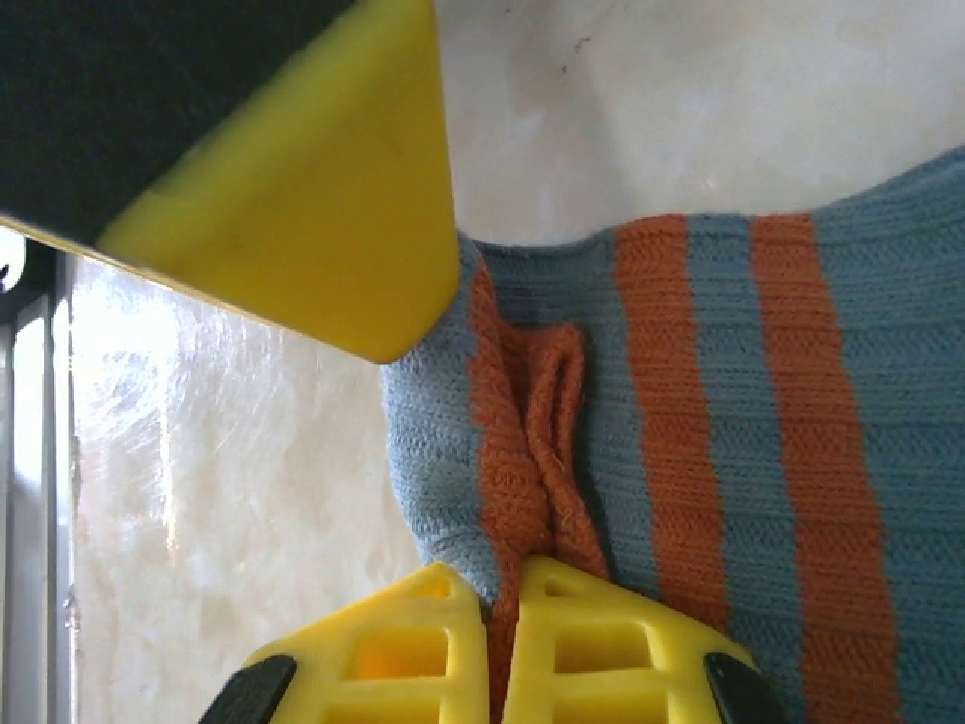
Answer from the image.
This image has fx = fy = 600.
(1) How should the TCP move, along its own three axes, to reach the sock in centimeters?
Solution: You'd move 3.3 cm to the right, 2.9 cm up and 0.8 cm forward.
